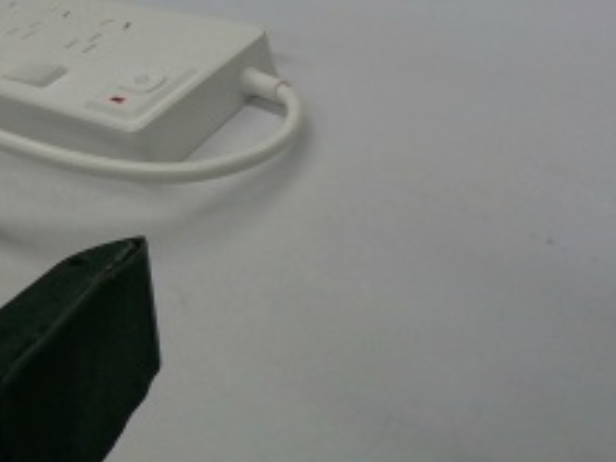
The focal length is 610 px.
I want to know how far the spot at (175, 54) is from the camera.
around 269 mm
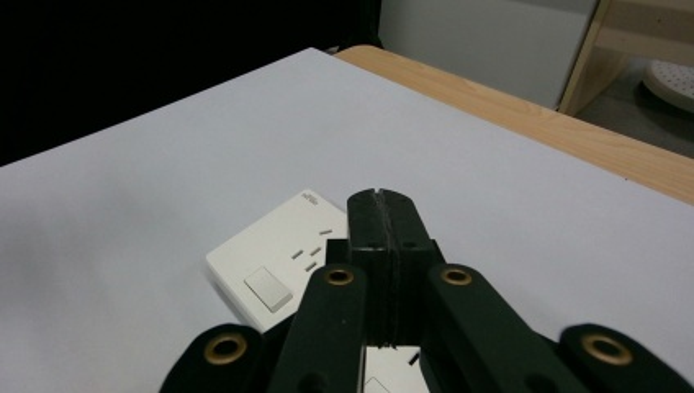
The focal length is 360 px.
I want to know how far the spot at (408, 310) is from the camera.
around 74 mm
